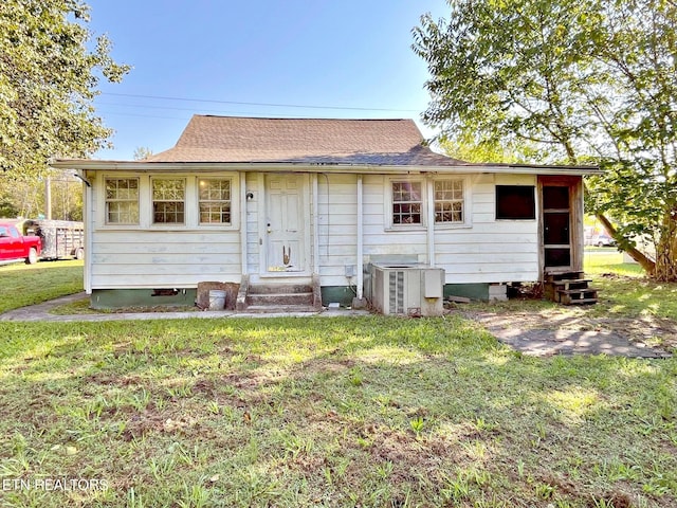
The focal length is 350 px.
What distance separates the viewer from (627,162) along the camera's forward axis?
24.3ft

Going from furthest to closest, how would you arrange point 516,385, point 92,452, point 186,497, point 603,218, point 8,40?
point 603,218 > point 8,40 > point 516,385 > point 92,452 > point 186,497

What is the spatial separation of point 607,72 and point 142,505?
40.2 ft

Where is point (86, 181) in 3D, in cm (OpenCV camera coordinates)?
(-433, -124, 594)

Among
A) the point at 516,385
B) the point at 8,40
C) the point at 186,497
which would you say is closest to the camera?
the point at 186,497

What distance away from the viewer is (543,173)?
6.50m

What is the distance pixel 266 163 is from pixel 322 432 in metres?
4.76

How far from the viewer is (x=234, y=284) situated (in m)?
6.38

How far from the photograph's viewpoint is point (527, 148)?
1102 cm

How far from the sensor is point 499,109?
10172 millimetres

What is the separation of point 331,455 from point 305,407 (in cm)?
57

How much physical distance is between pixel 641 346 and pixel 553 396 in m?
2.23

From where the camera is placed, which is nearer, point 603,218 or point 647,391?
point 647,391

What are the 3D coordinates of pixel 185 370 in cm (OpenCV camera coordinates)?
(-141, 108, 319)

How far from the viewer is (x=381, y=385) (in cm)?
290

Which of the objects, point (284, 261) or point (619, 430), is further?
point (284, 261)

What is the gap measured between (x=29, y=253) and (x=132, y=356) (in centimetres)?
1647

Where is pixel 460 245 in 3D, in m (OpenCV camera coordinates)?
(2.39, -0.18, 6.78)

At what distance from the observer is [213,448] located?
6.64ft

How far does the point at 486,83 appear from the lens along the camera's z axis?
972 centimetres

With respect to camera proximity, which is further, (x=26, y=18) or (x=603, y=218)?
(x=603, y=218)

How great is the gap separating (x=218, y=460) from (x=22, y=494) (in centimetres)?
89

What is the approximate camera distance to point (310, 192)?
6.53 metres
